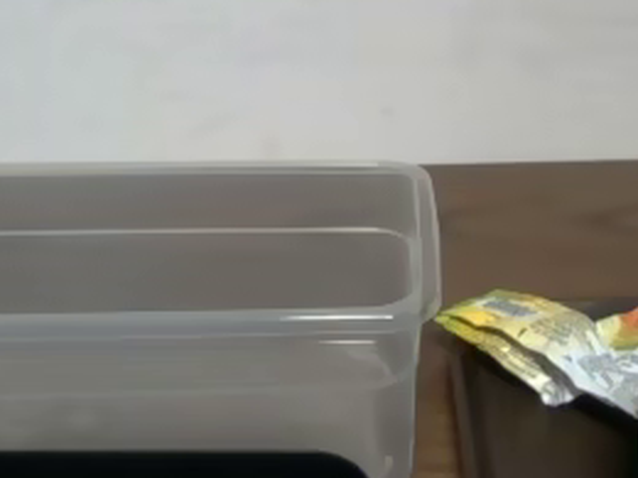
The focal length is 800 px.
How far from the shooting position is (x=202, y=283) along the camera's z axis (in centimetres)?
39.9

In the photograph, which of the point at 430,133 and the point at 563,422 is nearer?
the point at 563,422

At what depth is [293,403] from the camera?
27.9 cm

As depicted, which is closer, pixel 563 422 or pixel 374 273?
pixel 563 422

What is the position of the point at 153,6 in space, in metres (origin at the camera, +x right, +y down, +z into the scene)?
(-0.109, -0.158, 0.575)

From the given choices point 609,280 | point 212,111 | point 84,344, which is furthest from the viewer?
point 212,111

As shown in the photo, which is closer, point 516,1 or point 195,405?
point 195,405

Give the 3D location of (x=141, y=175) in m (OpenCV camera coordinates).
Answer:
(-0.079, -0.029, 0.384)

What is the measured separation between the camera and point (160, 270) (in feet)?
1.309

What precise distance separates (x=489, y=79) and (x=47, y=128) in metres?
0.323

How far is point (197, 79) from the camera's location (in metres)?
0.596

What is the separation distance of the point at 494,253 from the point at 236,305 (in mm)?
174

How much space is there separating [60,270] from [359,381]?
7.59 inches

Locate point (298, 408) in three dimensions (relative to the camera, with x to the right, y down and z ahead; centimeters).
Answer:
(-0.7, 5.9, 28.1)

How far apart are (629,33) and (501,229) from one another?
0.183 meters

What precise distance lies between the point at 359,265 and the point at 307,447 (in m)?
0.116

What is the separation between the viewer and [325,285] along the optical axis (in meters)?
0.393

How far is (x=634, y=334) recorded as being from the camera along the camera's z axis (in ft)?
1.209

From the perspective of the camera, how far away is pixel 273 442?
29.0cm

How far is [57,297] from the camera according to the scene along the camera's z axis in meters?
0.412

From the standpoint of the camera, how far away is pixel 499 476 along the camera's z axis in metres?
0.316

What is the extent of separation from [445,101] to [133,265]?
0.288 m

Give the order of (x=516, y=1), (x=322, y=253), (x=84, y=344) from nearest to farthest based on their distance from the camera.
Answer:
(x=84, y=344) → (x=322, y=253) → (x=516, y=1)
